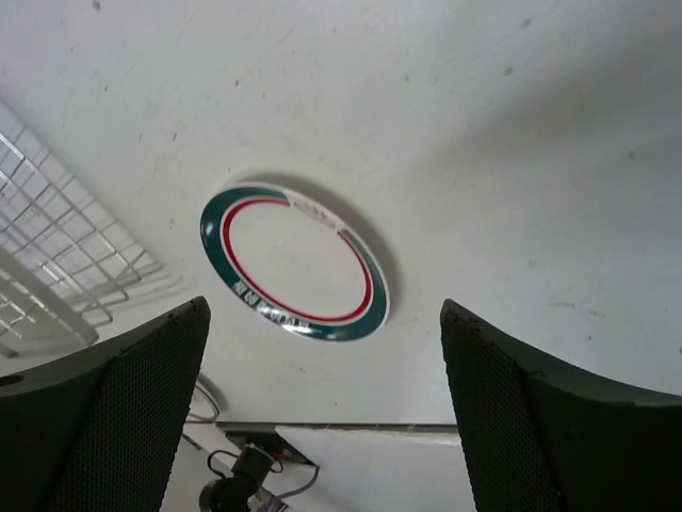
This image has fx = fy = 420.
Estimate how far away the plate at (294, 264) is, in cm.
34.9
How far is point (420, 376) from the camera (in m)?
0.41
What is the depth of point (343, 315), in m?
0.40
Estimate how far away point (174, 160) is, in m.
0.35
